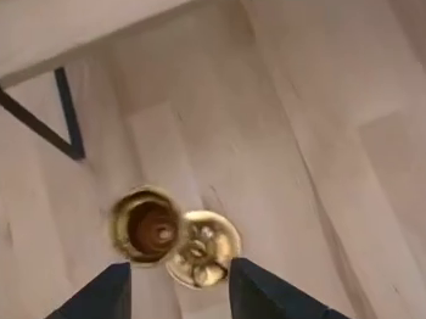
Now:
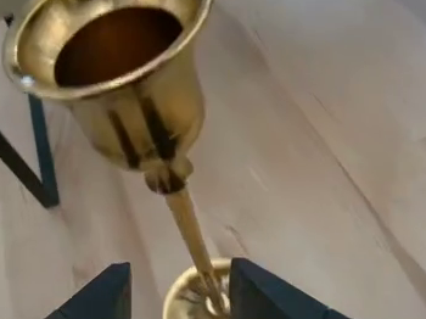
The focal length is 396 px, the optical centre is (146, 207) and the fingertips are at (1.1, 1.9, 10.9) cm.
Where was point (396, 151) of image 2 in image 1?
[338, 134]
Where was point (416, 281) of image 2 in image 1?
[331, 244]
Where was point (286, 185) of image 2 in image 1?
[255, 155]
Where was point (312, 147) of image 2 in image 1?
[277, 121]
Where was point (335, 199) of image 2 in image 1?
[287, 170]
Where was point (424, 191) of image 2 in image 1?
[350, 171]
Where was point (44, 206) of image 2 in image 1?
[72, 158]
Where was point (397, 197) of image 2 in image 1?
[330, 174]
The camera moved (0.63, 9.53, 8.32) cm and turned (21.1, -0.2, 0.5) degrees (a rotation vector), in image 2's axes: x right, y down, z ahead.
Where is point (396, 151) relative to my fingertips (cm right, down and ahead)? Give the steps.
Same point in image 1: (338, 134)
Lens distortion: small
With the camera's turn undone = (338, 134) rotated by (-21.1, 0.2, -0.5) degrees = (340, 280)
Disparity in y = 280 − 151 = 129 px
Pixels from centre = 280 − 207 = 73 px
Depth = (focal length × move down − pixels from centre × move ahead) ÷ disparity = (396 × 9.53 − 73 × 8.32) ÷ 129 = (3773.88 − 607.36) ÷ 129 = 3166.52 ÷ 129 = 24.5 cm
Right of the camera = (x − centre x) × depth ÷ focal length = (396 − 146) × 24.5 ÷ 396 = 15.5 cm
Down from the camera = (y − centre y) × depth ÷ focal length = (151 − 207) × 24.5 ÷ 396 = -3.5 cm
From the fingertips = (right, down, depth) − fingertips = (15.5, -3.5, 24.5) − (1.1, 1.9, 10.9) = (14.4, -5.4, 13.6) cm
Between the fingers? no
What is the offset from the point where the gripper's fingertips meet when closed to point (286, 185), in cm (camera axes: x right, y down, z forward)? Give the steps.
Same point in image 1: (255, 155)
Lens distortion: small
With the camera's turn undone = (255, 155) rotated by (-21.1, 0.2, -0.5) degrees = (259, 302)
Disparity in y = 302 − 185 = 117 px
Pixels from centre = 302 − 207 = 95 px
Depth = (focal length × move down − pixels from centre × move ahead) ÷ disparity = (396 × 9.53 − 95 × 8.32) ÷ 117 = (3773.88 − 790.4) ÷ 117 = 2983.48 ÷ 117 = 25.5 cm
Right of the camera = (x − centre x) × depth ÷ focal length = (286 − 146) × 25.5 ÷ 396 = 9.0 cm
Down from the camera = (y − centre y) × depth ÷ focal length = (185 − 207) × 25.5 ÷ 396 = -1.4 cm
From the fingertips = (right, down, depth) − fingertips = (9.0, -1.4, 25.5) − (1.1, 1.9, 10.9) = (7.9, -3.3, 14.6) cm
Between the fingers? no
